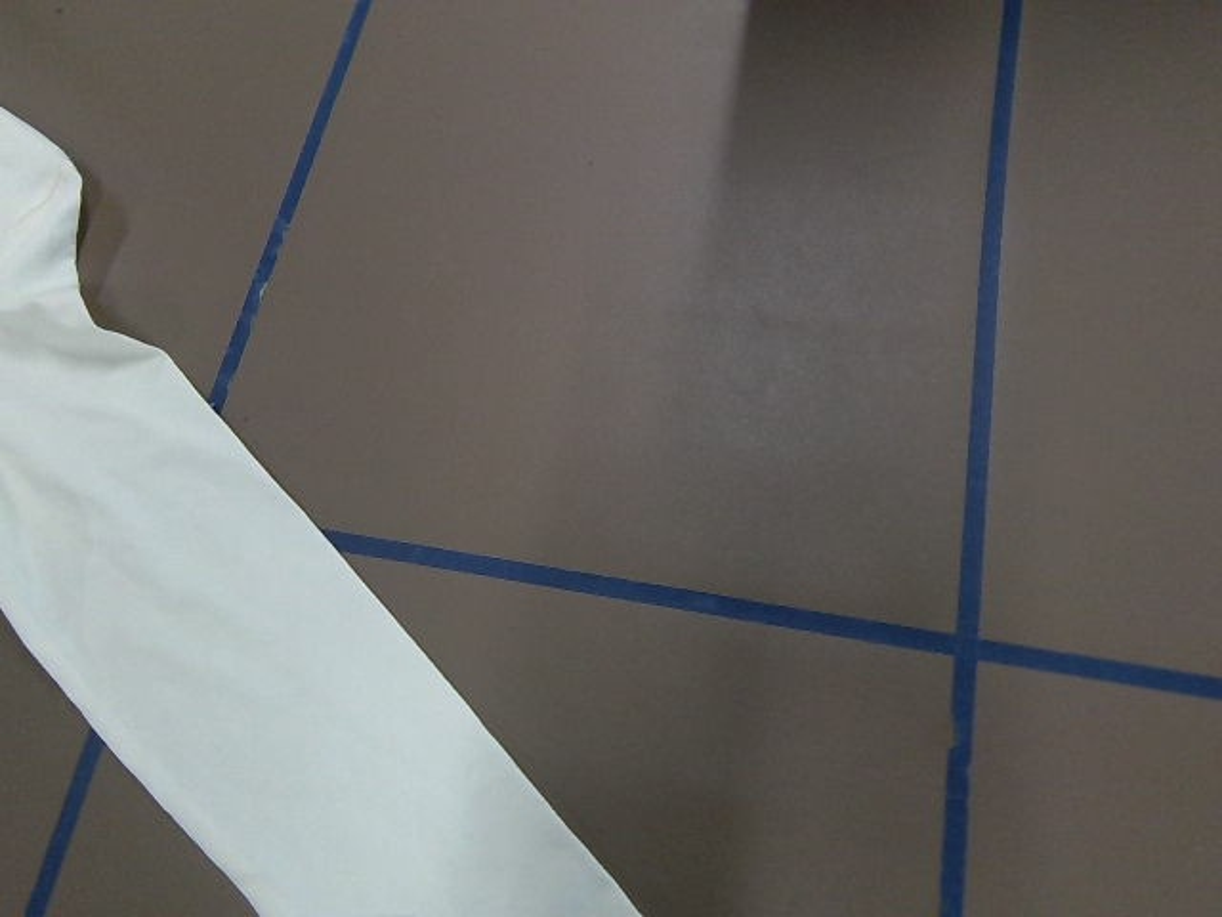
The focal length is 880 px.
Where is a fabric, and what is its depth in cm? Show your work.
Pixel: (243, 673)
Edge pixels: (71, 698), (307, 519)
Size in the image = √((307 − 71)² + (698 − 519)²) = 296 px
True size ≈ 14.3 cm
Depth = focal length × true size ÷ size in the image = 880 × 14.3 ÷ 296 = 42.5 cm
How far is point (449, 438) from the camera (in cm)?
46.5
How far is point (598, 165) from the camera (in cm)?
51.2
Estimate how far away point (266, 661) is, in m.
0.435
